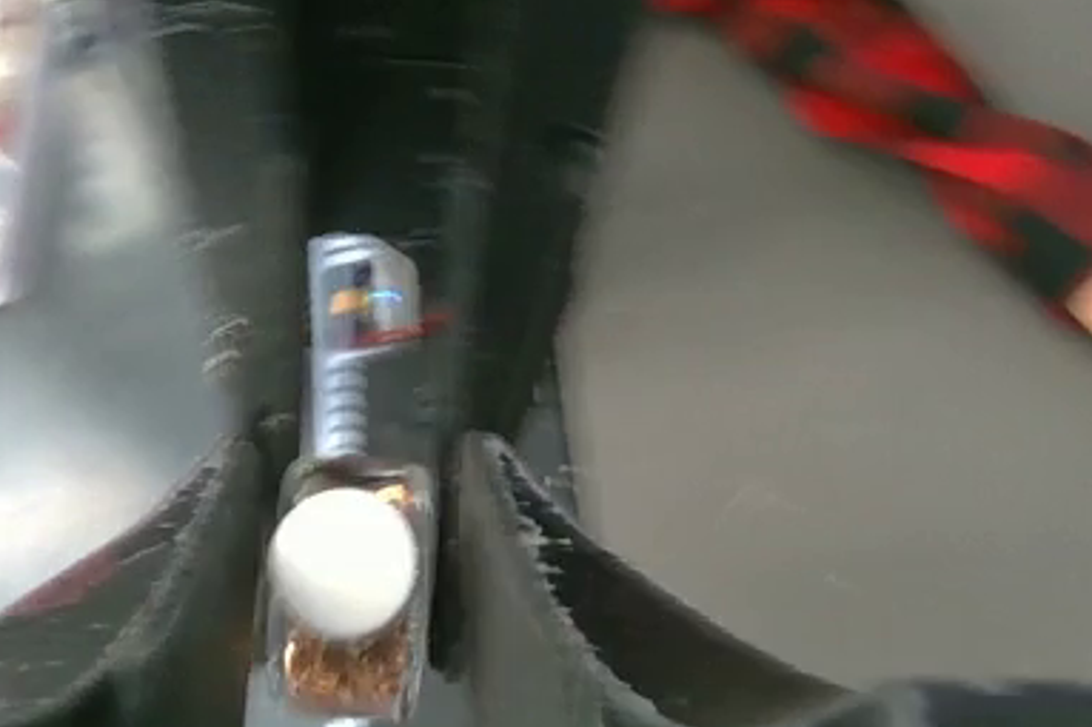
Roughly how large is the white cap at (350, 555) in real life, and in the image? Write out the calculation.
True span ≈ 1.8 cm
Edges: (292, 614), (399, 507)
Span in pixels = √((399 - 292)² + (614 - 507)²) = 151 px
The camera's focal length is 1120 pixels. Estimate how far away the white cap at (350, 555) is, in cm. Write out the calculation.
Distance from the camera = focal length × true span / span in pixels = 1120 × 1.8 / 151 = 13.4 cm
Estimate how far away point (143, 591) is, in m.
0.091
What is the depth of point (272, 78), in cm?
14.1
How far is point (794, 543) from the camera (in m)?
0.478
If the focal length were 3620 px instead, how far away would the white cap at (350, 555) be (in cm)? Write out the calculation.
Distance from the camera = focal length × true span / span in pixels = 3620 × 1.8 / 151 = 43.2 cm
